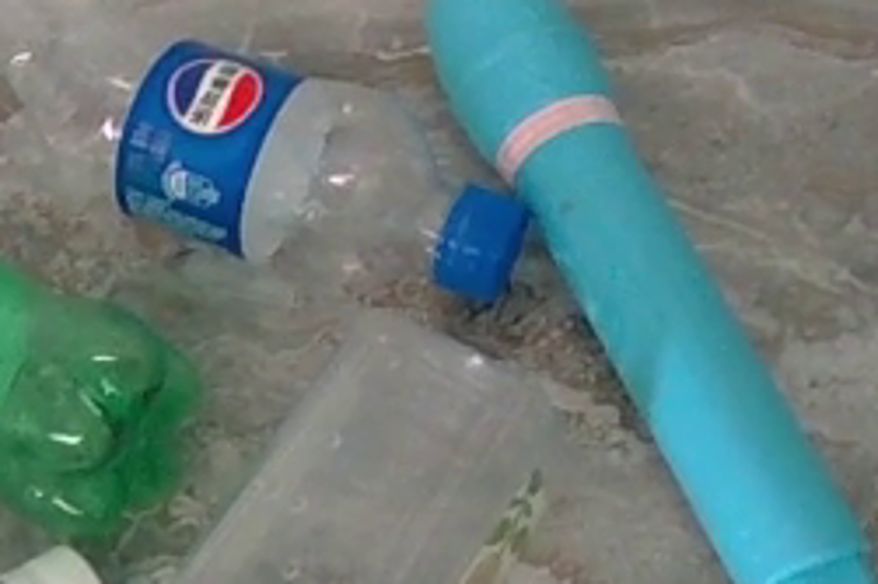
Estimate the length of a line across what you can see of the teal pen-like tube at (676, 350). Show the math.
True size ≈ 3.3 cm
Opposite edges: (619, 382), (735, 318)
Size in pixels = √((735 - 619)² + (382 - 318)²) = 132 px
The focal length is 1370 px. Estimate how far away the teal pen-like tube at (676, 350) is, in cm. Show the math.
Depth = focal length × true size / size in pixels = 1370 × 3.3 / 132 = 34.2 cm
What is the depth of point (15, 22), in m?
0.50
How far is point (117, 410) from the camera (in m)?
0.35
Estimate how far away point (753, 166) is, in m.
0.40
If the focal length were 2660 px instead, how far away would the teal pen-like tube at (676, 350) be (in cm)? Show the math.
Depth = focal length × true size / size in pixels = 2660 × 3.3 / 132 = 66.5 cm
